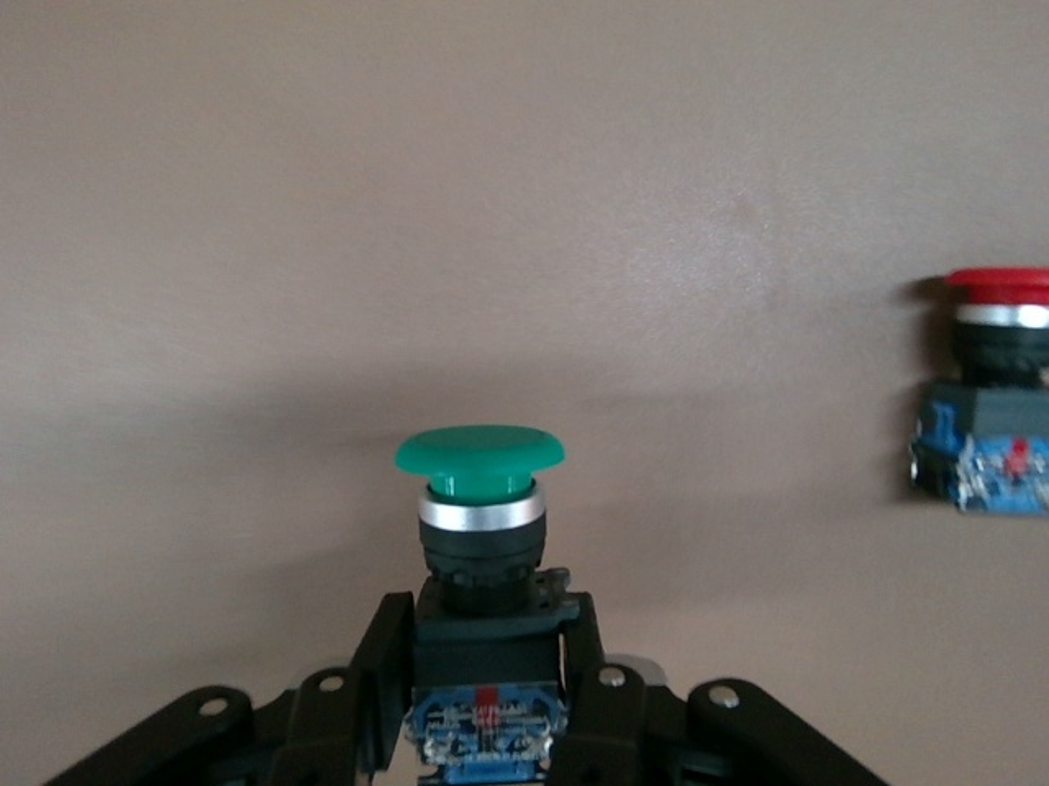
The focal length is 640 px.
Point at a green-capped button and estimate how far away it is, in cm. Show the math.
Location: (476, 465)
Edges: (404, 470), (563, 458)
Size in pixels = sqrt((563 - 404)^2 + (470 - 458)^2) = 159 px
Actual size: about 3.6 cm
Depth = focal length * actual size / size in pixels = 640 * 3.6 / 159 = 14.5 cm
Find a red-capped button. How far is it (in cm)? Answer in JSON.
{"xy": [989, 285], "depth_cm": 19.5}
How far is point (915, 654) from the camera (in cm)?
23.1
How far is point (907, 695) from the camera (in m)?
0.233
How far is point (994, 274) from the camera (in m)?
0.195
